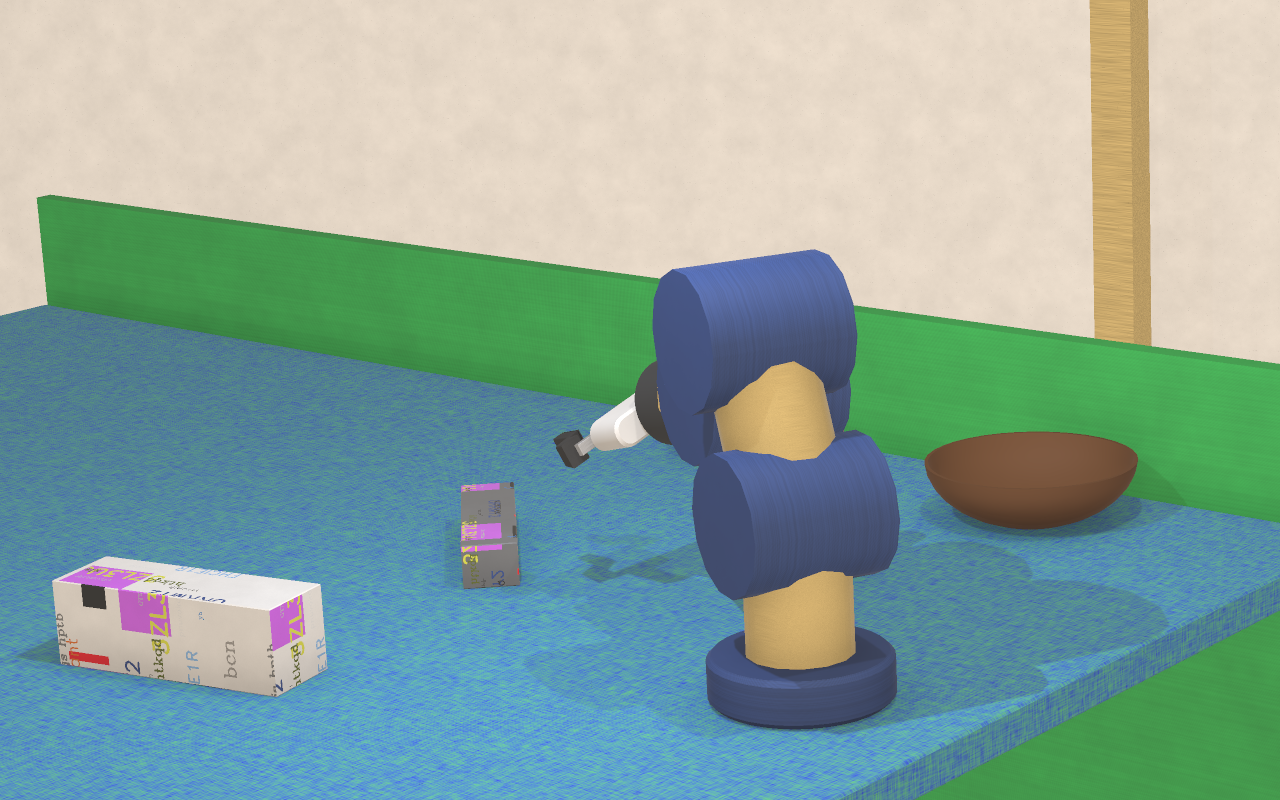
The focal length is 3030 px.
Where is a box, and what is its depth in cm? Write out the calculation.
Location: (191, 625)
Edges: (55, 609), (324, 643)
Apparent size = √((324 − 55)² + (643 − 609)²) = 271 px
Real size ≈ 21.3 cm
Depth = focal length × real size / apparent size = 3030 × 21.3 / 271 = 238.2 cm
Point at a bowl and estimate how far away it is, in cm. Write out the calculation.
Location: (1031, 470)
Edges: (930, 480), (1131, 480)
Apparent size = 1131 − 930 = 201 px
Real size ≈ 16.4 cm
Depth = focal length × real size / apparent size = 3030 × 16.4 / 201 = 247.2 cm
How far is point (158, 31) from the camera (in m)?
5.141
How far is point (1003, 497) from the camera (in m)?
2.462
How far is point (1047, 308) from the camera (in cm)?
491.6
